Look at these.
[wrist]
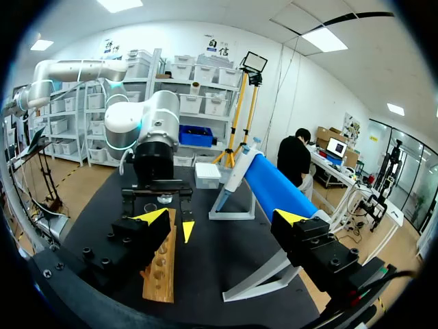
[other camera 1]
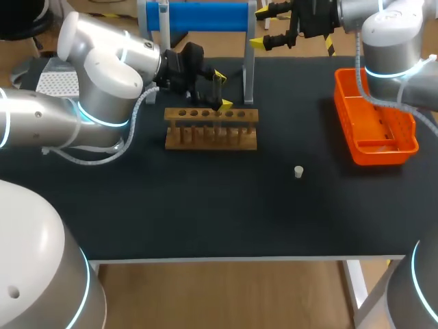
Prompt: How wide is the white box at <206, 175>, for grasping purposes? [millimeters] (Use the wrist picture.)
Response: Close to 116 millimetres.

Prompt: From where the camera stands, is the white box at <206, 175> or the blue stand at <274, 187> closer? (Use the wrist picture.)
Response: The blue stand is closest.

